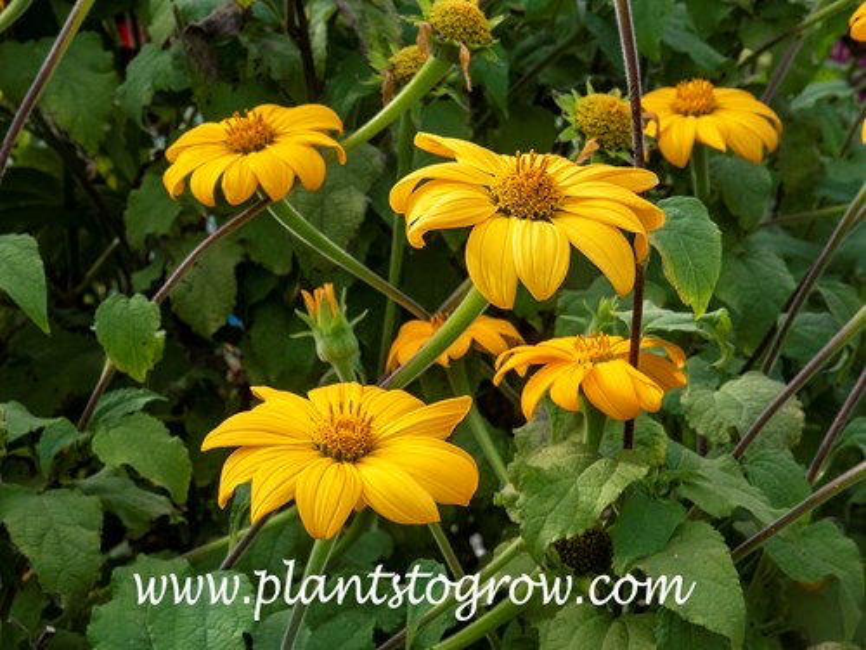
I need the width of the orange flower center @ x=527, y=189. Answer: ~18 mm.
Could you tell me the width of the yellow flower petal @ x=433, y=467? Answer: ~13 mm.
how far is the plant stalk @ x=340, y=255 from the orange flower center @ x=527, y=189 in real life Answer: ~106 mm.
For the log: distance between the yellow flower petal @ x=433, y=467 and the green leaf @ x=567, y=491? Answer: ~39 mm.
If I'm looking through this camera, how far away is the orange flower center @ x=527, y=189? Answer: ~553 mm.
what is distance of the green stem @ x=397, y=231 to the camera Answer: ~694 mm.
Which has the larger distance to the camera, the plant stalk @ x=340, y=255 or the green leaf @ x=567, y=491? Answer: The plant stalk.
